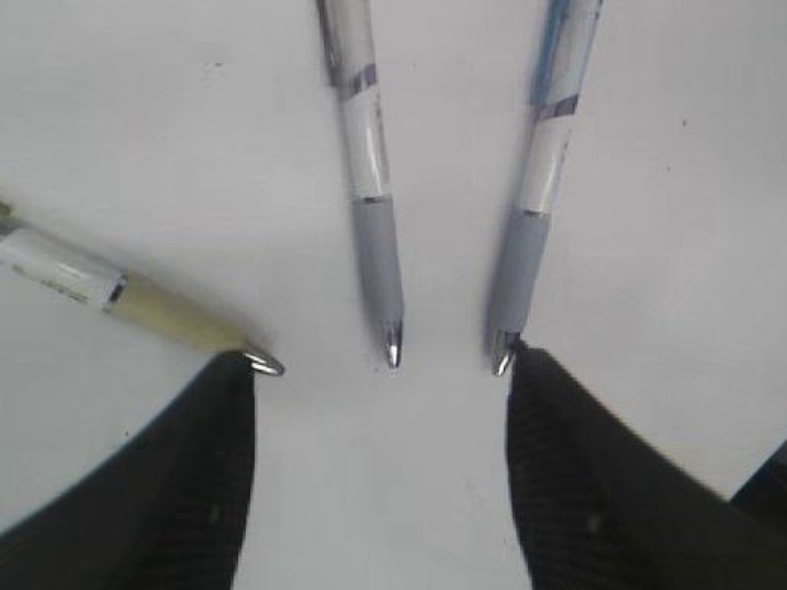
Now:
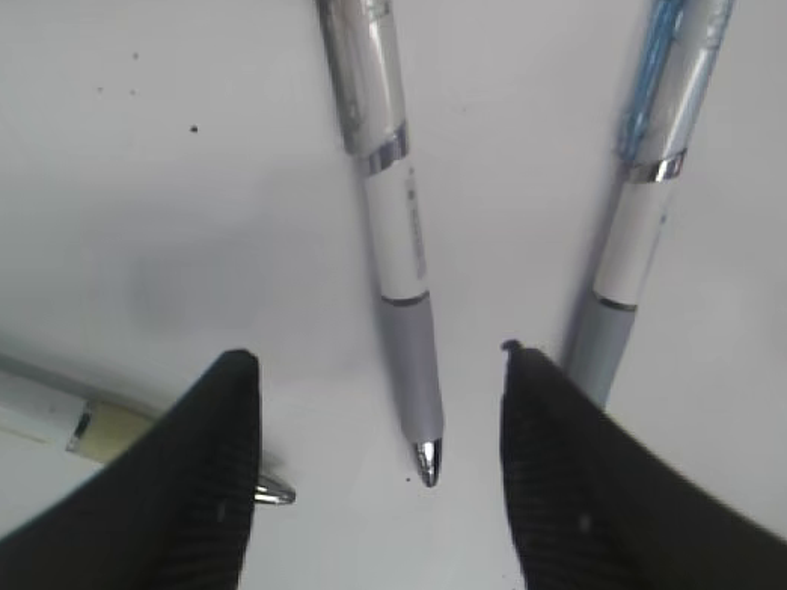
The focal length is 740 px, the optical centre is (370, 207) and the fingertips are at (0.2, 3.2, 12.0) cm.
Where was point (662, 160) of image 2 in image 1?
[562, 101]
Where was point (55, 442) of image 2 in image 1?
[93, 301]
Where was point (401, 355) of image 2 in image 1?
[370, 244]
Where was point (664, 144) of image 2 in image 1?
[563, 89]
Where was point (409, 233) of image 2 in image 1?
[377, 144]
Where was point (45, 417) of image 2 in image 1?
[88, 279]
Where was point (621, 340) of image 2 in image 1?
[541, 240]
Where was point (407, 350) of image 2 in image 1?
[375, 239]
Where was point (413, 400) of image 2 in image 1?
[379, 285]
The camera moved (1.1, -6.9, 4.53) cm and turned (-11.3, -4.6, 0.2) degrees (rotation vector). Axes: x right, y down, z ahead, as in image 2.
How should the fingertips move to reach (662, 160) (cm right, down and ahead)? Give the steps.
In image 1: (562, 101)
Lens distortion: small
Without the rotation = (562, 101) rotated by (11.3, 4.6, -0.2) degrees = (638, -60)
Disparity in y = -60 − 160 = -220 px
Pixels from centre = -60 − 207 = -267 px
Depth = (focal length × move down − pixels from centre × move ahead) / disparity = (740 × (-6.9) − (-267) × 4.53) / (-220) = (-5106 − (-1209.51)) / (-220) = -3896.49 / (-220) = 17.7 cm
Right of the camera = (x − centre x) × depth / focal length = (662 − 370) × 17.7 / 740 = 7.0 cm
Down from the camera = (y − centre y) × depth / focal length = (160 − 207) × 17.7 / 740 = -1.1 cm
Offset = (right, down, depth) − fingertips = (7.0, -1.1, 17.7) − (0.2, 3.2, 12.0) = (6.8, -4.3, 5.7) cm
Would closing now pinch that exact spot? no
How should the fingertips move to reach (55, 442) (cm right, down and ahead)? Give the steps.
In image 1: (93, 301)
Lens distortion: small
Without the rotation = (93, 301) rotated by (11.3, 4.6, -0.2) degrees = (160, 155)
Disparity in y = 155 − 442 = -287 px
Pixels from centre = 155 − 207 = -52 px
Depth = (focal length × move down − pixels from centre × move ahead) / disparity = (740 × (-6.9) − (-52) × 4.53) / (-287) = (-5106 − (-235.56)) / (-287) = -4870.44 / (-287) = 17.0 cm
Right of the camera = (x − centre x) × depth / focal length = (55 − 370) × 17.0 / 740 = -7.2 cm
Down from the camera = (y − centre y) × depth / focal length = (442 − 207) × 17.0 / 740 = 5.4 cm
Offset = (right, down, depth) − fingertips = (-7.2, 5.4, 17.0) − (0.2, 3.2, 12.0) = (-7.4, 2.2, 5.0) cm
Would closing now pinch that exact spot? no
